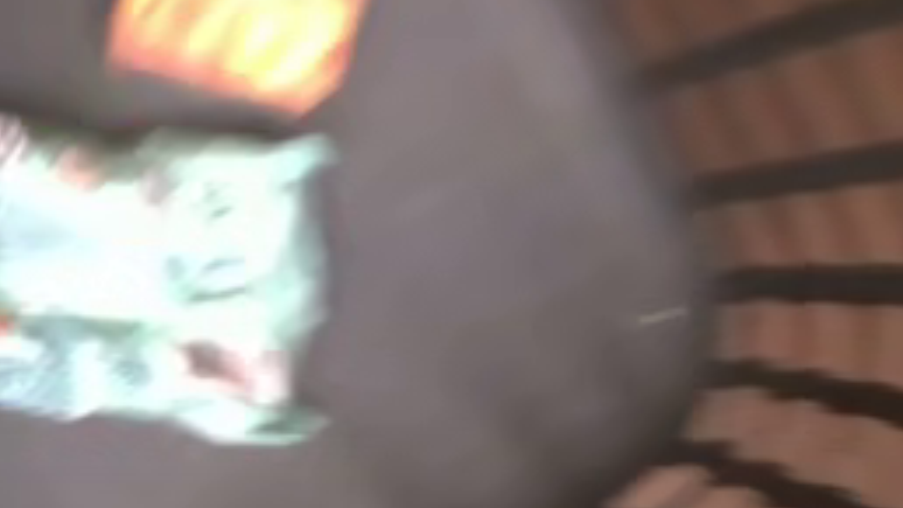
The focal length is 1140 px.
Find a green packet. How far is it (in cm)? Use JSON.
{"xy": [61, 278], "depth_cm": 27.6}
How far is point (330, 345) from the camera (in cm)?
31.6
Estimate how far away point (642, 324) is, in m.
0.34
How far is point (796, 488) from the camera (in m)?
0.28
